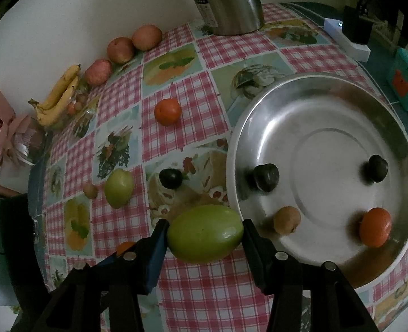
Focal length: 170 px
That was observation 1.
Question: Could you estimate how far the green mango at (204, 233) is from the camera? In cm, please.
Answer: 9.4cm.

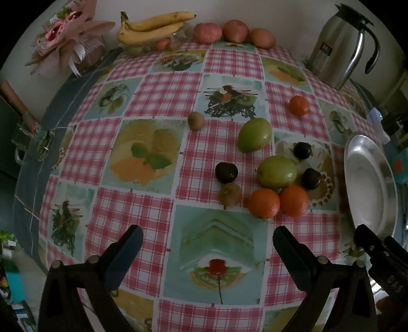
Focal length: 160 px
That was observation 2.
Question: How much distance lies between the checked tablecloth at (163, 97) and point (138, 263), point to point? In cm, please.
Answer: 26.0cm.

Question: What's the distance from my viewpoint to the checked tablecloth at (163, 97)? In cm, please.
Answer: 24.1cm.

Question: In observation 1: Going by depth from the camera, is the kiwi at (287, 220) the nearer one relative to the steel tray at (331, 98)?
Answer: Yep.

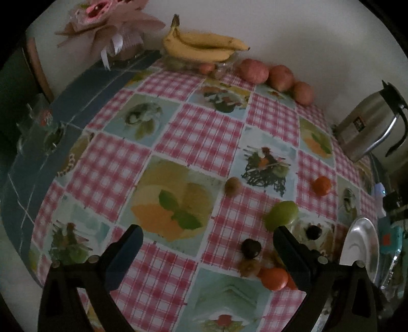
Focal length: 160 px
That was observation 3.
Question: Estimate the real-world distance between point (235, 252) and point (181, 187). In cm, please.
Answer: 11.5cm.

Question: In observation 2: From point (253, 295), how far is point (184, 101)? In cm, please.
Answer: 29.6cm.

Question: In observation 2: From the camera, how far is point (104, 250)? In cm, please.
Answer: 15.9cm.

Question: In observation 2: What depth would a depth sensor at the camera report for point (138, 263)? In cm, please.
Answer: 15.7cm.

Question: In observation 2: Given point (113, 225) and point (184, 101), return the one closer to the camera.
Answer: Point (113, 225).

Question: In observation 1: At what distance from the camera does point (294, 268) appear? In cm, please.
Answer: 6.0cm.

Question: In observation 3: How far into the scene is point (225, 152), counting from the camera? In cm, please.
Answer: 24.9cm.

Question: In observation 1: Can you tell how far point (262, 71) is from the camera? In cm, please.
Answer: 21.1cm.

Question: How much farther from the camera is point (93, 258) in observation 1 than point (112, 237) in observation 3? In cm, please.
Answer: 3.5cm.

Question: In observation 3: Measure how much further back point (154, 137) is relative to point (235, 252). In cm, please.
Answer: 5.1cm.

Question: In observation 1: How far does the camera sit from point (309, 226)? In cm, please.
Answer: 13.8cm.

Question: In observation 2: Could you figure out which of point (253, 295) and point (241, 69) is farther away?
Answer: Point (241, 69).

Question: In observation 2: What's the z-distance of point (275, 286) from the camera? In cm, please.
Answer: 14.4cm.

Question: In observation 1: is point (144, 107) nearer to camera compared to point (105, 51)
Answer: Yep.

